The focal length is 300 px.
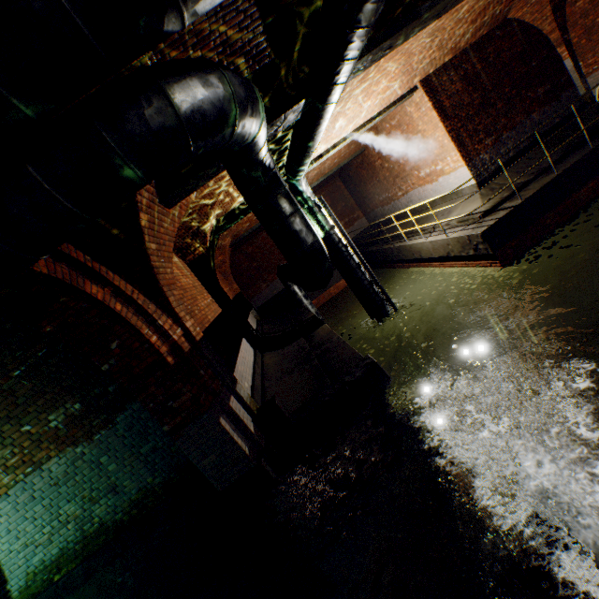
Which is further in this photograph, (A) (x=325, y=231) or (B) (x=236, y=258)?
(B) (x=236, y=258)

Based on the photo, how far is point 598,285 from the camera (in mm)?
8625

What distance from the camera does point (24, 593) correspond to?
191 inches

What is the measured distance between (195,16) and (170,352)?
3.73m

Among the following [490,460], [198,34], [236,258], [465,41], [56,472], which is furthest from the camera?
[236,258]

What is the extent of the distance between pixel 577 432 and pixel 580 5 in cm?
1245

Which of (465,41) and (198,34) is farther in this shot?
(465,41)

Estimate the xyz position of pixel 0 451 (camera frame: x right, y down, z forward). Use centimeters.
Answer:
(-450, 229, 451)

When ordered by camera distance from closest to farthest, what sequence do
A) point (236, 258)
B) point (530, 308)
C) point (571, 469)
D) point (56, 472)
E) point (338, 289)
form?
point (56, 472) → point (571, 469) → point (530, 308) → point (338, 289) → point (236, 258)

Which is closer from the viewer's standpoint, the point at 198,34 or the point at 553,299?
the point at 198,34

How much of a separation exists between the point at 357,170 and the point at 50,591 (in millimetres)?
18323

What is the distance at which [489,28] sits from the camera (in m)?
9.59

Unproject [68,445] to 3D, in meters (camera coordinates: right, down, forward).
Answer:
(-3.60, 2.27, 4.67)

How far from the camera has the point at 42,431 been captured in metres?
4.58

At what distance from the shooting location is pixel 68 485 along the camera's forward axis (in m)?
4.75

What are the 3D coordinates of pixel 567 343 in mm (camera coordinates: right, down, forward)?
(7743, 1257, 8648)

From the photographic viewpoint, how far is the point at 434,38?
307 inches

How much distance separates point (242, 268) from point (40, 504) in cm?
1548

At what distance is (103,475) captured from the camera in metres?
4.81

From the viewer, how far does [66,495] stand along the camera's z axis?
4770 mm

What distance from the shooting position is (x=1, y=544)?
4.72m

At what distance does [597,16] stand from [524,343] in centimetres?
1005

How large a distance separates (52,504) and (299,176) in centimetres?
861
